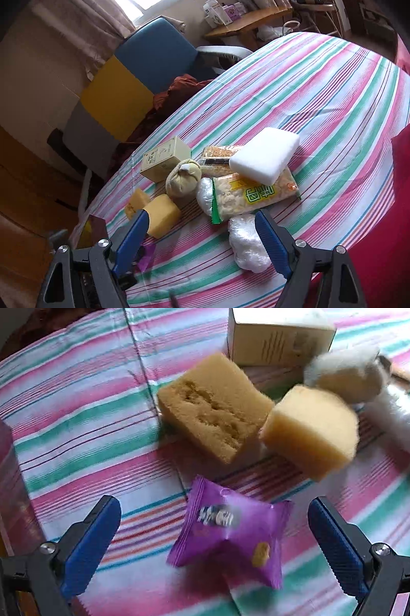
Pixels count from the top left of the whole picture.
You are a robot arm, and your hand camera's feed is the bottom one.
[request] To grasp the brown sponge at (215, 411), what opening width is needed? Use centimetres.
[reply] 7.0 centimetres
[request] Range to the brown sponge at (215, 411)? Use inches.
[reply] 6.2 inches
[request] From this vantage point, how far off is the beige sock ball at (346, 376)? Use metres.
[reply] 0.162 metres
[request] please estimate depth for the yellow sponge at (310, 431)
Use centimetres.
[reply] 12.6 centimetres
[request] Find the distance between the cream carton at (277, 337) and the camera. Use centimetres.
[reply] 19.6 centimetres
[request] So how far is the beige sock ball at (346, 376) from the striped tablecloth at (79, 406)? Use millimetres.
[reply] 233 millimetres
